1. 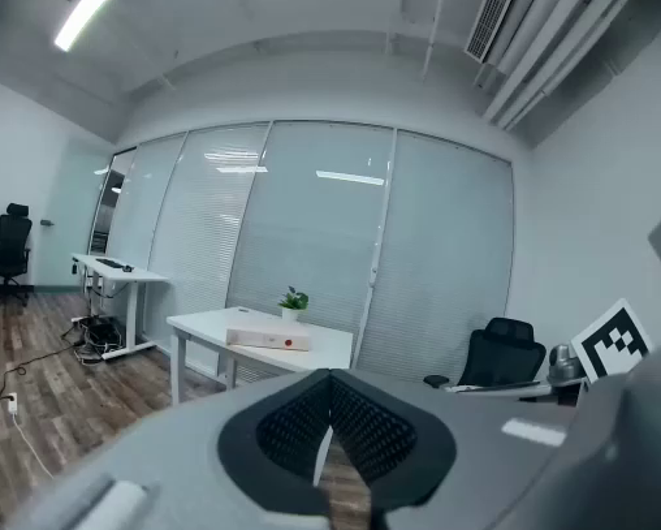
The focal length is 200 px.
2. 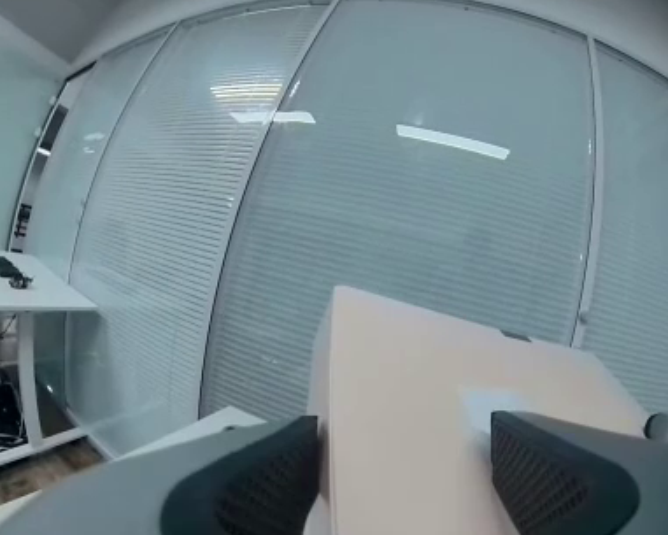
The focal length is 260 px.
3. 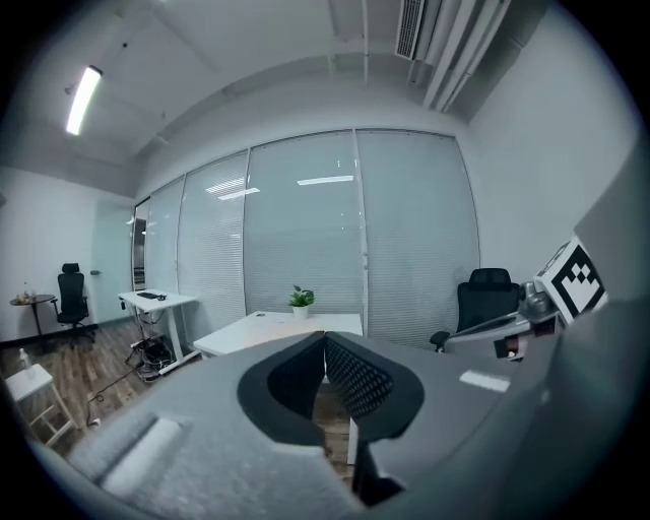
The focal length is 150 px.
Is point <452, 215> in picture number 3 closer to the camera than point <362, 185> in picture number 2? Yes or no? No.
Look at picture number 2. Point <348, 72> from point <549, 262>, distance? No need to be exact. Around 3 ft.
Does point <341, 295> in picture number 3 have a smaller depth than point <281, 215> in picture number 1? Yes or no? Yes.
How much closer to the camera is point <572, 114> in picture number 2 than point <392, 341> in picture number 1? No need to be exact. 2 ft.
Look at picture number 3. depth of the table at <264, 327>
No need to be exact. Around 3 ft.
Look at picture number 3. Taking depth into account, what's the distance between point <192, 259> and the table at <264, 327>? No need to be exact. Around 5 ft.
